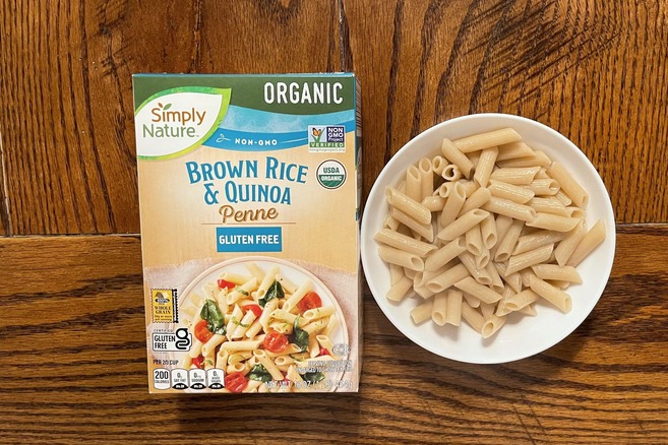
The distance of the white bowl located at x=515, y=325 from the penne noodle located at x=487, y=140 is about 12.1 cm.
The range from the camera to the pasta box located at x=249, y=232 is 44.2 cm.
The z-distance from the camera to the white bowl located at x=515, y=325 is 46.8 cm.
